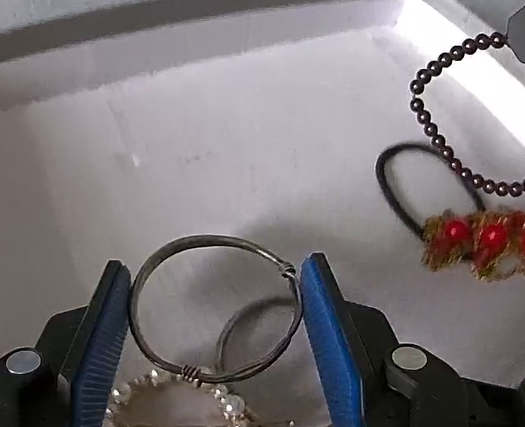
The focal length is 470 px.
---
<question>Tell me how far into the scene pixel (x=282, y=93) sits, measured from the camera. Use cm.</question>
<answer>Approx. 20.5 cm.</answer>
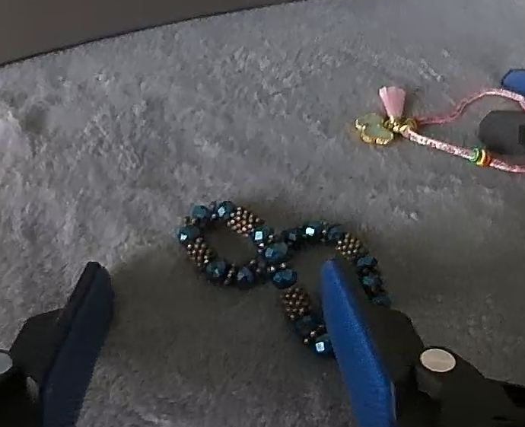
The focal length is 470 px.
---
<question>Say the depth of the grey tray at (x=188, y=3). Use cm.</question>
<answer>Approx. 20.0 cm.</answer>
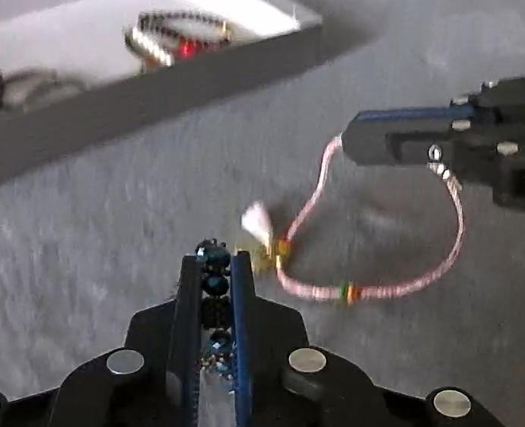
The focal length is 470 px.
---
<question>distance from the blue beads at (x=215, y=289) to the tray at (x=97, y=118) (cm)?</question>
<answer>Approx. 13.7 cm.</answer>
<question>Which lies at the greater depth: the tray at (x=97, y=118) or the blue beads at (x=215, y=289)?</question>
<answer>The tray.</answer>
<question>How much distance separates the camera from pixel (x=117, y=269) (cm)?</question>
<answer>Approx. 17.9 cm.</answer>
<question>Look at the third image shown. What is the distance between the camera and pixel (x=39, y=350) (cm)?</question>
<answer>Approx. 14.9 cm.</answer>
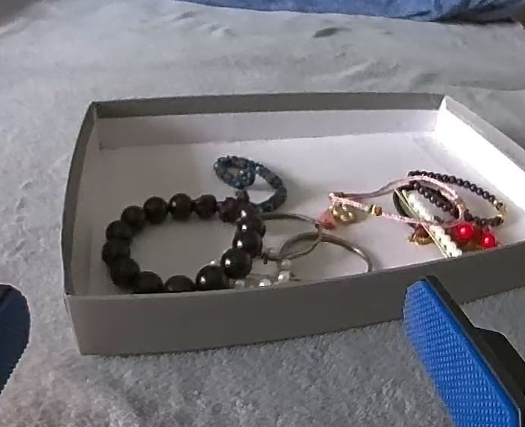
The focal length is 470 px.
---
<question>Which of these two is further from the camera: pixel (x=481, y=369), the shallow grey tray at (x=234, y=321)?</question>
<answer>The shallow grey tray at (x=234, y=321).</answer>
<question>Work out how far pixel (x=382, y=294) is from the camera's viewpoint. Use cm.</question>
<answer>Approx. 19.6 cm.</answer>
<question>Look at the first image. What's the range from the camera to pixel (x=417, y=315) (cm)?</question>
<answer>Approx. 15.1 cm.</answer>
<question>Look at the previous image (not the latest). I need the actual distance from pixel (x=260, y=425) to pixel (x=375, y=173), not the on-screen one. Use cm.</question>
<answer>Approx. 18.9 cm.</answer>
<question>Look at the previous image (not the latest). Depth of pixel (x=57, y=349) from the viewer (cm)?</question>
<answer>Approx. 15.1 cm.</answer>
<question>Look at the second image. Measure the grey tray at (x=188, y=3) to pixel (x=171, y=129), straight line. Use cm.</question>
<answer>Approx. 7.7 cm.</answer>
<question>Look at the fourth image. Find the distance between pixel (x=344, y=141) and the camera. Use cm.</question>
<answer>Approx. 36.1 cm.</answer>
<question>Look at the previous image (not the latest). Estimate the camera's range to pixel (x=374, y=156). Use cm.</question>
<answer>Approx. 18.4 cm.</answer>
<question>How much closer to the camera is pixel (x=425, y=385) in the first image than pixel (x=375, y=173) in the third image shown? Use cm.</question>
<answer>16.8 cm.</answer>
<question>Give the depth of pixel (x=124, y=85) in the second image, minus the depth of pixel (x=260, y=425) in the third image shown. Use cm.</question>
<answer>9.9 cm.</answer>
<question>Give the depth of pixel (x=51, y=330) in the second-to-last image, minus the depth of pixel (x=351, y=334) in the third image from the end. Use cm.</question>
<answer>6.1 cm.</answer>
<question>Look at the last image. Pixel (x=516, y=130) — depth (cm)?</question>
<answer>Approx. 43.7 cm.</answer>
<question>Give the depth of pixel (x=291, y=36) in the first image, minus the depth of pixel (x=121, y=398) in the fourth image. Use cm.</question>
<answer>6.0 cm.</answer>
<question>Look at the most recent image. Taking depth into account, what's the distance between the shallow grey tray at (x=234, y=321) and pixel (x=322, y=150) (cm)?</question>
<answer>Approx. 19.4 cm.</answer>
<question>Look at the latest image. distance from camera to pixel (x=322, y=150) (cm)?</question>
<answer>Approx. 34.5 cm.</answer>
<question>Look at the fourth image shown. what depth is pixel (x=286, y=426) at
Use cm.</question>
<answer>Approx. 16.5 cm.</answer>
